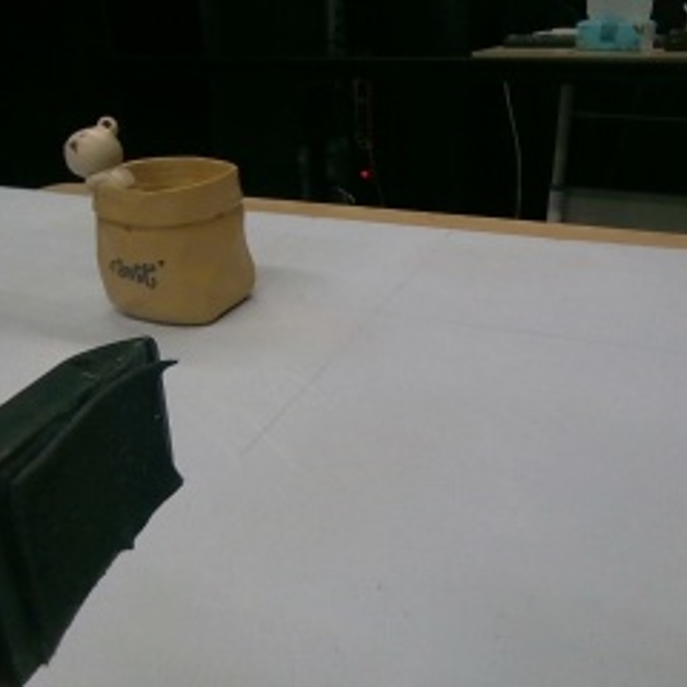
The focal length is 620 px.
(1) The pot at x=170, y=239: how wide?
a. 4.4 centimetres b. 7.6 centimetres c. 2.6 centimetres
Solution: b. 7.6 centimetres
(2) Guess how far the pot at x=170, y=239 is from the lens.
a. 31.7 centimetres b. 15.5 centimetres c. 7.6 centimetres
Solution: a. 31.7 centimetres
